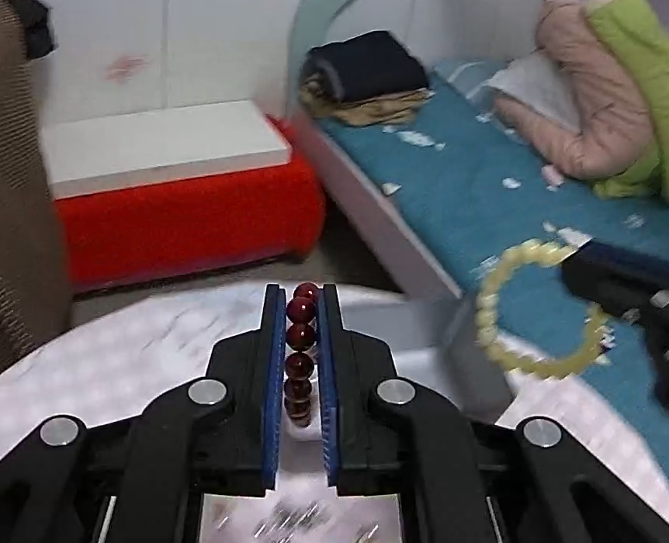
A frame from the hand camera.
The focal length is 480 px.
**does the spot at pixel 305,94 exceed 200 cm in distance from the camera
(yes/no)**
No

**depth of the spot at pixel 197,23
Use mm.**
1122 mm

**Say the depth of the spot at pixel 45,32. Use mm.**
846 mm

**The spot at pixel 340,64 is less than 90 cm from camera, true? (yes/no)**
No

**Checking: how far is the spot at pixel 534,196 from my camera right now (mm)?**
1113 mm

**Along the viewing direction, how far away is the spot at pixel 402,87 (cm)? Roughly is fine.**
124 cm

